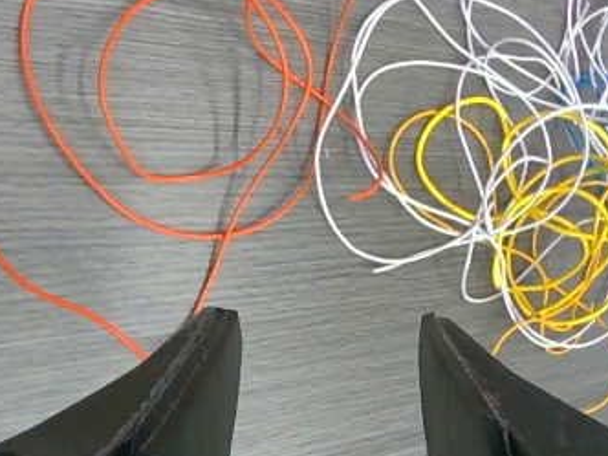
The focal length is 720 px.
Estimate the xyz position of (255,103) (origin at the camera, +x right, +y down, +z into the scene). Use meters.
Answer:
(-0.019, -0.050, 0.291)

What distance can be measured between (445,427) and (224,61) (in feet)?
0.670

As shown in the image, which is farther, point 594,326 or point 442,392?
point 594,326

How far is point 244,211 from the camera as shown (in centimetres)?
29.2

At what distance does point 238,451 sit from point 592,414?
0.799 ft

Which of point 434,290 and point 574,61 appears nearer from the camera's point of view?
point 434,290

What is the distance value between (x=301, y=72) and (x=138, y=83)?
0.070 meters

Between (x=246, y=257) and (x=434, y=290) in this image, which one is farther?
(x=434, y=290)

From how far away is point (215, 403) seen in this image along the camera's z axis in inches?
4.70

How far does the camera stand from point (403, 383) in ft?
1.132

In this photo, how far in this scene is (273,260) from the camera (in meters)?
0.301

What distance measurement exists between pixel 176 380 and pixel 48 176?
0.557 feet

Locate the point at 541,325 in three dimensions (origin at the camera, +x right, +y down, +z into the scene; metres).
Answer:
(0.133, 0.054, 0.395)

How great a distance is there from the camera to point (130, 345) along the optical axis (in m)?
0.270

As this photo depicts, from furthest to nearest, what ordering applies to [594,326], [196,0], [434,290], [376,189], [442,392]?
1. [594,326]
2. [434,290]
3. [376,189]
4. [196,0]
5. [442,392]

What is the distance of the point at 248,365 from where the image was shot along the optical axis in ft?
0.978

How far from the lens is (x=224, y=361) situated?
0.127 meters

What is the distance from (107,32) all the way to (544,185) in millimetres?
243

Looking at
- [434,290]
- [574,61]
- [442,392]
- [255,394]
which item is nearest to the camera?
[442,392]

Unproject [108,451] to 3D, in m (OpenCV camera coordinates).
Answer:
(-0.020, 0.023, 0.074)

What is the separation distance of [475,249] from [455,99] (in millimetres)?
77

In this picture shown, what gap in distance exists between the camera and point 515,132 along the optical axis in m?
0.370

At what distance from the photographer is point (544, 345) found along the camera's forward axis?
0.397m
